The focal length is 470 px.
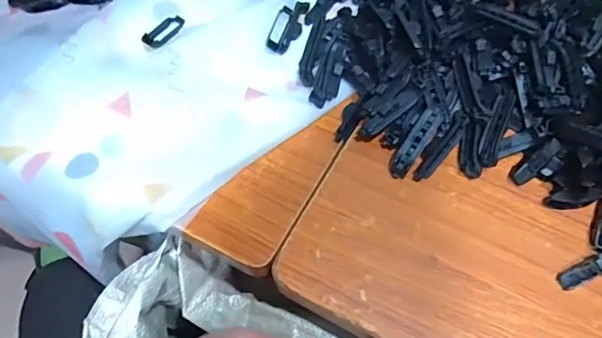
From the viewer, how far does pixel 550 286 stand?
391 mm

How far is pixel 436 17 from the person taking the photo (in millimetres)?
483

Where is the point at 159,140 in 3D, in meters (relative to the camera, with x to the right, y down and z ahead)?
(-0.134, -0.027, 0.450)

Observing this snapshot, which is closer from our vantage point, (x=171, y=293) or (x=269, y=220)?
(x=269, y=220)

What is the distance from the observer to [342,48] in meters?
0.498

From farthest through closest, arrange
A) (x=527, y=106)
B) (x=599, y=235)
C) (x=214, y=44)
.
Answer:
(x=214, y=44), (x=527, y=106), (x=599, y=235)

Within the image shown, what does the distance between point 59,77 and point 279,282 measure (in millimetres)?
300

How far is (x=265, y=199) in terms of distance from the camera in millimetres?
442

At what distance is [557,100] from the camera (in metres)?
0.436

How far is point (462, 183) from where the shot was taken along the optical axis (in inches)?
17.38

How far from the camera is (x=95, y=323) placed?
446 mm

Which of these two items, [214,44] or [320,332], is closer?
[320,332]

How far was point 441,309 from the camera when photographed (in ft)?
1.269

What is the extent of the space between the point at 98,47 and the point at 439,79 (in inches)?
13.54

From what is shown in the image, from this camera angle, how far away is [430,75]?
46.4cm

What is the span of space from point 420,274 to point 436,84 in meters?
0.186

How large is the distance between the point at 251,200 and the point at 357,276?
12.1 centimetres

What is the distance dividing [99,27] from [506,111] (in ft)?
1.371

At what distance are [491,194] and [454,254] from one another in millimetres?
73

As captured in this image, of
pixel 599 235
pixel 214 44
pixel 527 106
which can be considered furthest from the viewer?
pixel 214 44

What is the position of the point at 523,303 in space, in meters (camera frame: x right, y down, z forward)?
(0.184, 0.111, 0.383)

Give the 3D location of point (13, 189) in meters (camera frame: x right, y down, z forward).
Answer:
(-0.289, 0.021, 0.474)

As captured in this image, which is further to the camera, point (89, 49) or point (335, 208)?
point (89, 49)
